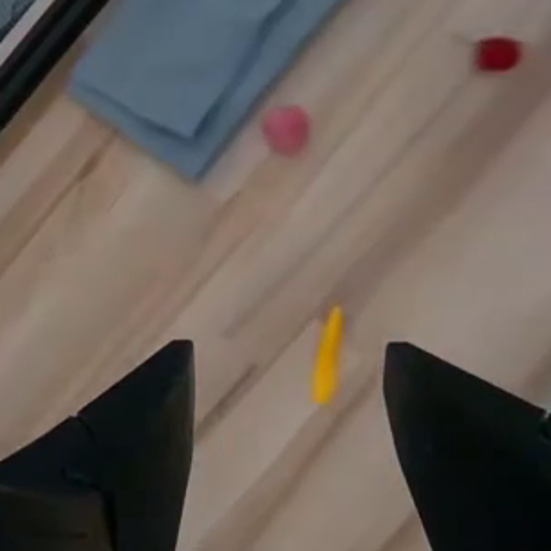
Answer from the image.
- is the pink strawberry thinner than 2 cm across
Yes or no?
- no
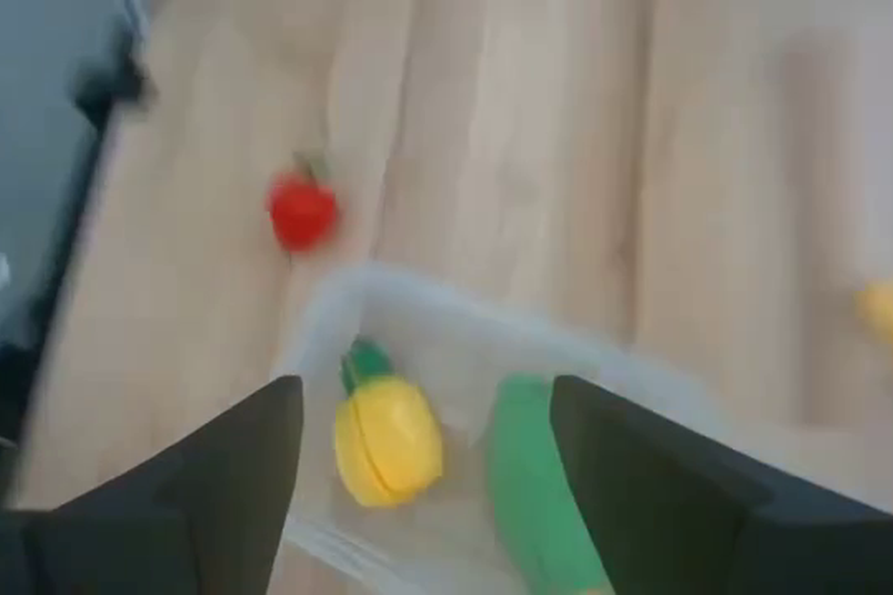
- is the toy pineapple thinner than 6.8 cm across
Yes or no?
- yes
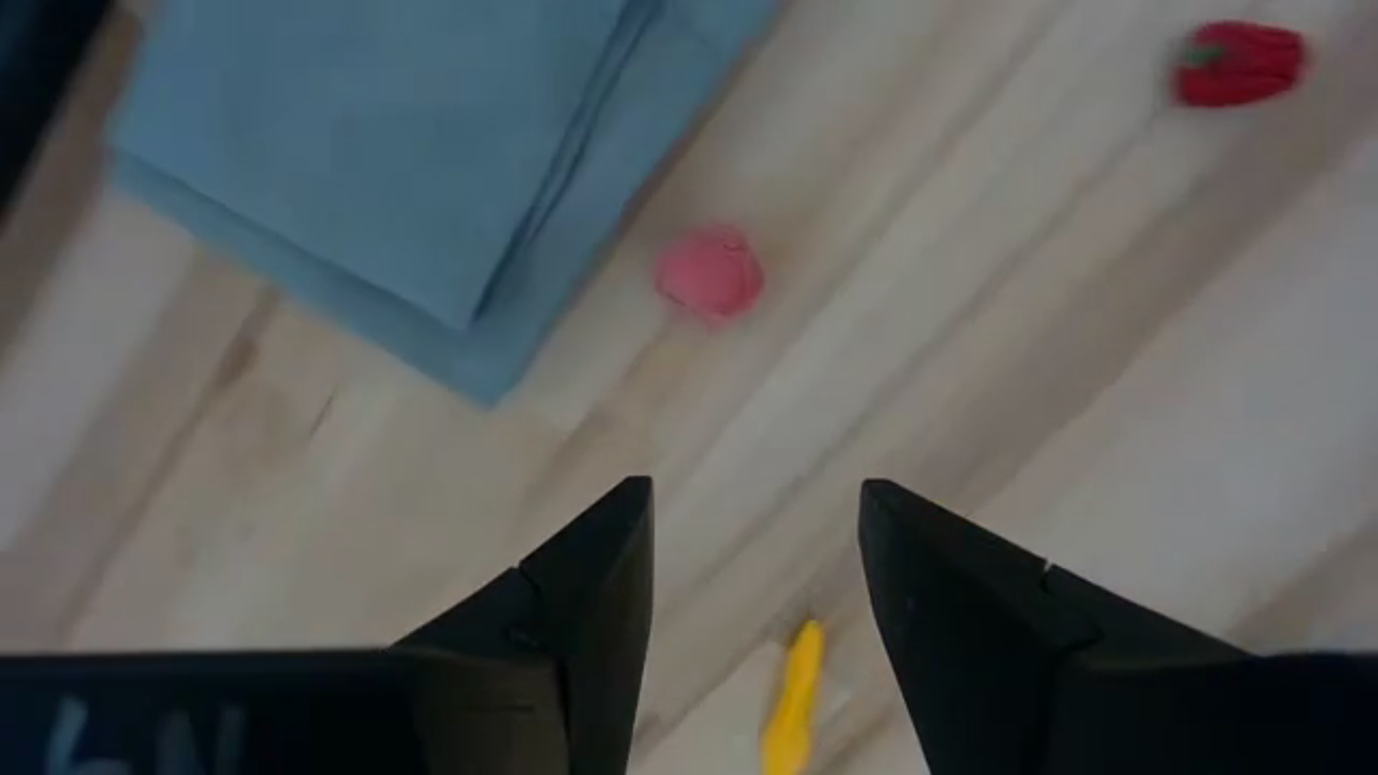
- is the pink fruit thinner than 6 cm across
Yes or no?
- yes
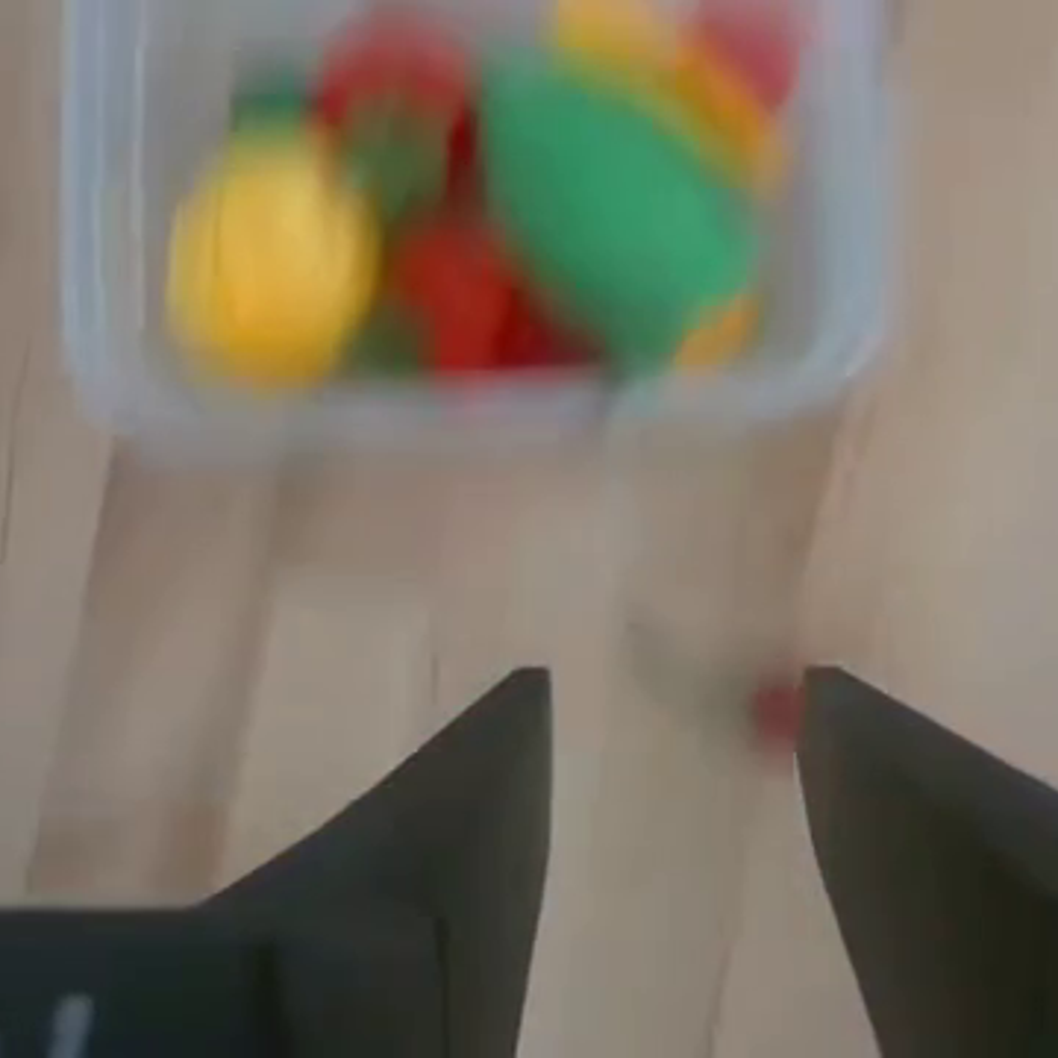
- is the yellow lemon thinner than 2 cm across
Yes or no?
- no
